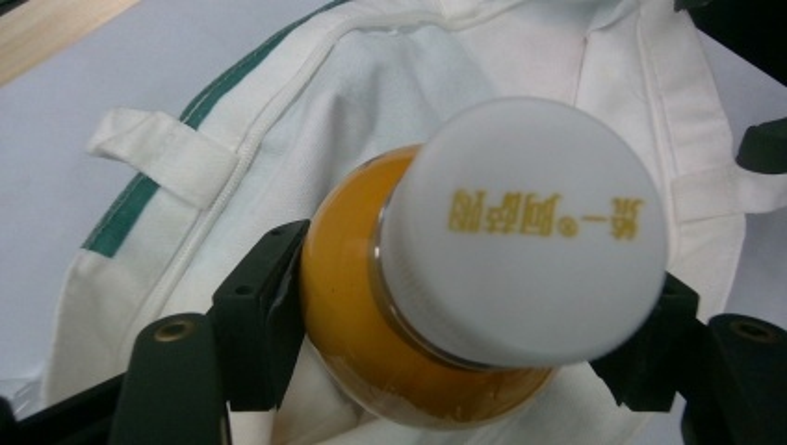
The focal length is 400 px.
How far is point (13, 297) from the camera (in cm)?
20.8
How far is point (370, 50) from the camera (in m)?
0.157
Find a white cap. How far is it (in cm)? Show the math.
Location: (522, 230)
Opposite edges: (522, 99), (522, 366)
Apparent span = 366 - 99 = 267 px
Physical span ~ 3.2 cm
Distance from the camera = focal length * physical span / apparent span = 400 * 3.2 / 267 = 4.8 cm
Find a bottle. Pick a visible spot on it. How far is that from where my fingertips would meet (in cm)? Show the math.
Where the fingertips would meet: pixel (428, 249), depth ~ 11.4 cm
Bottle: pixel (485, 253), depth ~ 4.7 cm
Ahead = object depth - fingertip depth = 4.7 - 11.4 = -6.7 cm
Right of the fingertips ~ 0.1 cm
Down from the fingertips ~ -0.4 cm
Total distance = sqrt(ahead**2 + right**2 + down**2) = sqrt((-6.7)**2 + 0.1**2 + (-0.4)**2) = 6.7 cm
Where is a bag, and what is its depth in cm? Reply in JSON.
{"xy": [346, 89], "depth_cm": 14.5}
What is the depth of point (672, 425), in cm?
22.2
